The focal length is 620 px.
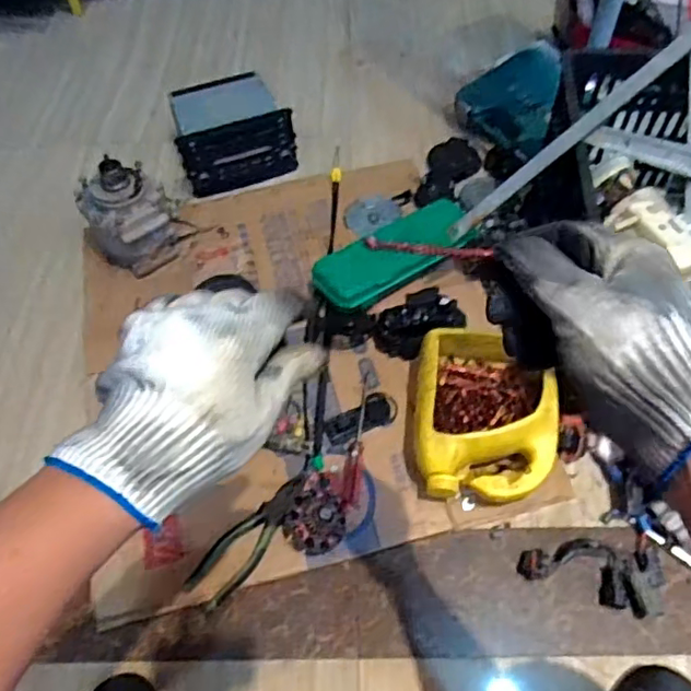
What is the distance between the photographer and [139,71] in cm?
145.1

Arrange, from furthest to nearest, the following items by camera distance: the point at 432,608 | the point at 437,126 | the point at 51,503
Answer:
the point at 437,126 > the point at 432,608 > the point at 51,503

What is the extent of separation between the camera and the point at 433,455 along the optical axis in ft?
2.53

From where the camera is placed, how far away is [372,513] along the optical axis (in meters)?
0.81

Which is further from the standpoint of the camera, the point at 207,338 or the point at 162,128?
the point at 162,128

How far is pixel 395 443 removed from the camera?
34.08 inches

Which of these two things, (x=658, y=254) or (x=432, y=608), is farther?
(x=432, y=608)

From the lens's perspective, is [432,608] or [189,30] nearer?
[432,608]

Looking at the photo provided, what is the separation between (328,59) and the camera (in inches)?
56.47

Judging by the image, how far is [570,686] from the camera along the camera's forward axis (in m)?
0.71

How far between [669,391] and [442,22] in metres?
1.51

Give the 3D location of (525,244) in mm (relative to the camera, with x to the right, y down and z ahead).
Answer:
(91, -51, 315)

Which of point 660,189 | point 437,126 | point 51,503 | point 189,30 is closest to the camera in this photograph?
point 51,503

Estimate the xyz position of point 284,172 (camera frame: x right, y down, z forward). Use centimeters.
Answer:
(-11.7, -33.5, 120.6)

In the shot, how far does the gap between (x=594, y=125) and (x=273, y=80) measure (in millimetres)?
844

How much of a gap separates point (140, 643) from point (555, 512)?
550 millimetres

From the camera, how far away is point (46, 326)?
1.04m

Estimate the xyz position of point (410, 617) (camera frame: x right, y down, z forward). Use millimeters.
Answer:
(79, 329, 755)

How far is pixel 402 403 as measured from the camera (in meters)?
0.89

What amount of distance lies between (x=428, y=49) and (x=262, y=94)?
1.494 feet

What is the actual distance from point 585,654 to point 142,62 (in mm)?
1484

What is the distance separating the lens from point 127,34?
61.68 inches

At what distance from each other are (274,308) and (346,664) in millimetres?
555
